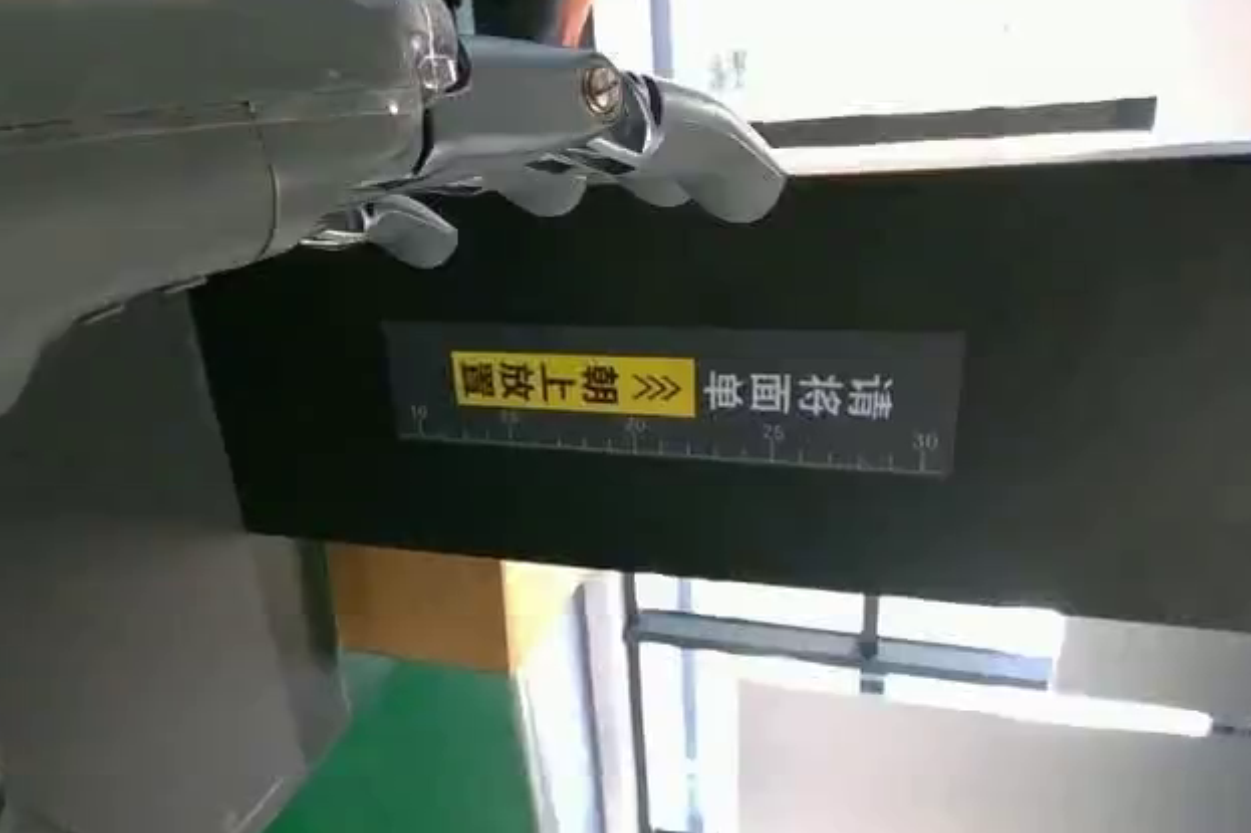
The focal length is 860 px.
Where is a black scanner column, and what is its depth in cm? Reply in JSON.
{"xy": [948, 400], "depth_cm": 23.6}
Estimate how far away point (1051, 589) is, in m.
0.245
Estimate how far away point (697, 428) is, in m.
0.266
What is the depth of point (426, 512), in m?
0.317
